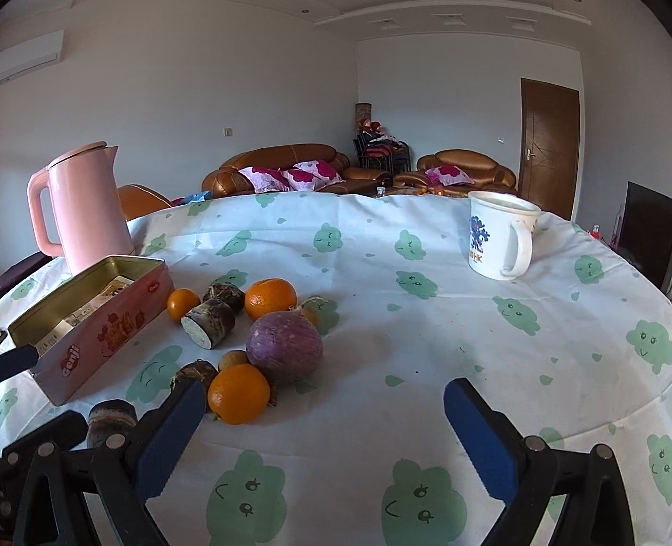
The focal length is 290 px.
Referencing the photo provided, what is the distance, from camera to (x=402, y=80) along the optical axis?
144.42 inches

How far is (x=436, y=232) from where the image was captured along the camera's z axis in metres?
0.415

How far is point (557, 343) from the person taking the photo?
0.208 meters

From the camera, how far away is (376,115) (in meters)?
4.173

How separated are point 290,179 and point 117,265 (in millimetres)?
2487

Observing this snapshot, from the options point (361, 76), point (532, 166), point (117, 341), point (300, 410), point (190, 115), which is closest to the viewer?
point (300, 410)

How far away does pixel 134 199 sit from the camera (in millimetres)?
1183

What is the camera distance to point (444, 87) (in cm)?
337.5

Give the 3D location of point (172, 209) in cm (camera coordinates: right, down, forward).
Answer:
(-32.3, -13.2, 49.9)

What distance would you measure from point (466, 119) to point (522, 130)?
82.9 cm

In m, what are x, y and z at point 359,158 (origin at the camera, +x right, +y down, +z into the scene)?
(0.367, -1.733, 4.120)

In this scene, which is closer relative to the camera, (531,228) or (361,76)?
(531,228)

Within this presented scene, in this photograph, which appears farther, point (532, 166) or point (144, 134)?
point (532, 166)

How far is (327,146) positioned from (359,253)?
3.603 m

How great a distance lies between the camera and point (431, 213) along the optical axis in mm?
431

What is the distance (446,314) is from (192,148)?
289.2 centimetres

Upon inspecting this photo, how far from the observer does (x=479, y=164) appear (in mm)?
3216

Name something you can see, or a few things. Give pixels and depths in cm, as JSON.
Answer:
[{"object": "purple fruit", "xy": [283, 347], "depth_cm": 17.0}]
